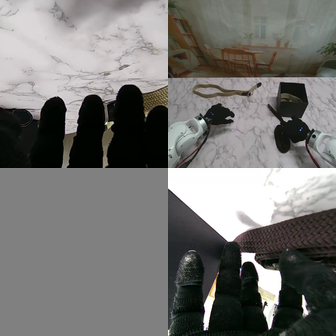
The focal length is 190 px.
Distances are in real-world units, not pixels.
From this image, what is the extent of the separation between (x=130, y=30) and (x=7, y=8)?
0.100m

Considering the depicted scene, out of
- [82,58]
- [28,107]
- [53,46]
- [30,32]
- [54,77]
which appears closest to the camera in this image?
[30,32]

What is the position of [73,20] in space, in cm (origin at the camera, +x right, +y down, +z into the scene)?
(-0.9, -4.9, 15.6)

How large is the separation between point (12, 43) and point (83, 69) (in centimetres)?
8.7

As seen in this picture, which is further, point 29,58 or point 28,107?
point 28,107

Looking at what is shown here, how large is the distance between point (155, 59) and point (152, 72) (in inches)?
1.23

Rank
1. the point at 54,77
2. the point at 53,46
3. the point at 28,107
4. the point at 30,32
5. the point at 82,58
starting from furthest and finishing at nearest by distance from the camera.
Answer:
the point at 28,107
the point at 54,77
the point at 82,58
the point at 53,46
the point at 30,32

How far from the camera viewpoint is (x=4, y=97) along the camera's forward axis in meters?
0.296

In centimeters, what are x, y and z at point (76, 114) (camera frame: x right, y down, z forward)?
(-1.7, 6.7, 41.8)

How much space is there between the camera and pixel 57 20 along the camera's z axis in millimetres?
154

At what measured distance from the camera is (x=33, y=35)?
16.9 centimetres

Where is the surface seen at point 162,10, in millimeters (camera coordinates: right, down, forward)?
(59, -55, 153)

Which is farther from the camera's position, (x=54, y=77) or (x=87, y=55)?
(x=54, y=77)

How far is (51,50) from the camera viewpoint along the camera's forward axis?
7.54 inches

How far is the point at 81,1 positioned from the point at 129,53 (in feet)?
0.289

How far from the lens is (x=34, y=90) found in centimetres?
28.0

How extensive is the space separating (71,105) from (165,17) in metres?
0.234

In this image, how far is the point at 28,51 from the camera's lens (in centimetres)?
18.9

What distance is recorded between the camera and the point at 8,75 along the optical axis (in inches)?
9.18

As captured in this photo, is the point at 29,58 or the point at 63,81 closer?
the point at 29,58

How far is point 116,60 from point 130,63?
19 mm

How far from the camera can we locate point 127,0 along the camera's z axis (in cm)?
14.2

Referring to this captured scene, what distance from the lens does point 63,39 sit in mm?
177
